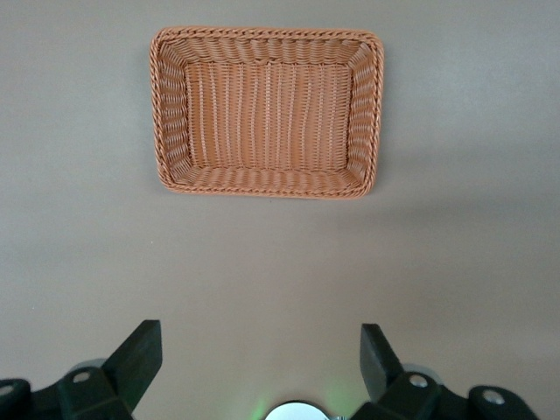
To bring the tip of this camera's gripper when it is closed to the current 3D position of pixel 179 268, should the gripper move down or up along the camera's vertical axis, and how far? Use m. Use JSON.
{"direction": "down", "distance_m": 0.041}

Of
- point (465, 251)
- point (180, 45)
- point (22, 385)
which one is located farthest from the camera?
point (465, 251)

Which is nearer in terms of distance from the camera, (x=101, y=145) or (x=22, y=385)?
(x=22, y=385)

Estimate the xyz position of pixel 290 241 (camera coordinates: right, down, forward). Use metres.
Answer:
(0.013, 0.052, 0.623)

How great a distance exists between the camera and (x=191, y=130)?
57.7cm

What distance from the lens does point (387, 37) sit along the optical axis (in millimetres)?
535

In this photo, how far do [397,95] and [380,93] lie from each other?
0.252 feet

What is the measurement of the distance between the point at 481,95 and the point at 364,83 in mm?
202

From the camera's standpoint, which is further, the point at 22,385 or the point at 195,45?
the point at 195,45

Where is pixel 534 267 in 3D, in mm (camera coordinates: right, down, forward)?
(460, 98, 615)

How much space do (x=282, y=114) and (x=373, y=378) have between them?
19.43 inches

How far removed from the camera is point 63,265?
0.653 metres

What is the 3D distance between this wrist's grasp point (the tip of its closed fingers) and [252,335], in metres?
0.541

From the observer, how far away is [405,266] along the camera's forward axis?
0.624 meters

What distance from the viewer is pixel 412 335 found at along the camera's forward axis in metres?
0.658

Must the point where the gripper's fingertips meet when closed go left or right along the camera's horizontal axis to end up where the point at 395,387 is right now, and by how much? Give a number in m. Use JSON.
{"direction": "right", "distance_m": 0.045}

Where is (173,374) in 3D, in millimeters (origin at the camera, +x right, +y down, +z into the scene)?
(-227, 334, 701)

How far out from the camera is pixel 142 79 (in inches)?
22.24

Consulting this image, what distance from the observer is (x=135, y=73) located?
563mm

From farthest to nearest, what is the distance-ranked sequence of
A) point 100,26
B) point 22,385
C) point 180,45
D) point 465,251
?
point 465,251 → point 100,26 → point 180,45 → point 22,385

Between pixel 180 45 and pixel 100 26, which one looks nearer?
pixel 180 45

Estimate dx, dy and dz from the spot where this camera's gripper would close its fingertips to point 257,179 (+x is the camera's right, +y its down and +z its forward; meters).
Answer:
(-0.032, -0.119, 0.403)

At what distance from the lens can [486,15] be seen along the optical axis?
1.712 feet

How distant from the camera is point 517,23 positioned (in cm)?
52.3

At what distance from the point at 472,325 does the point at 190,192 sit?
58.1 centimetres

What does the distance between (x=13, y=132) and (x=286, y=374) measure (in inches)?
26.87

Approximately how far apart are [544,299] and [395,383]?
0.701 metres
